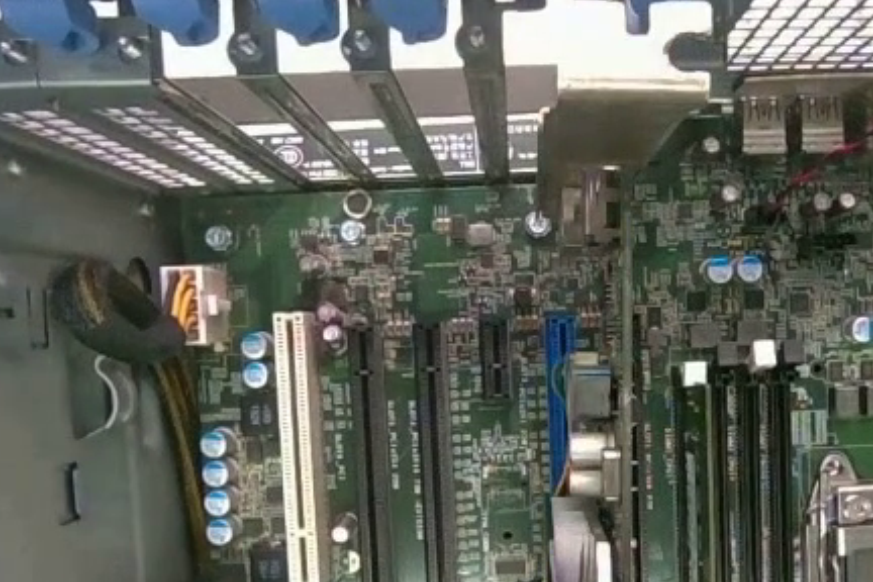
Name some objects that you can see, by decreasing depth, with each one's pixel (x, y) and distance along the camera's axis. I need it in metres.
blue pcie slot: [558, 326]; 0.245 m
blue capacitor: [750, 269]; 0.245 m
blue capacitor: [716, 269]; 0.244 m
black ram slot: [496, 374]; 0.244 m
blue capacitor: [221, 530]; 0.243 m
blue capacitor: [215, 443]; 0.242 m

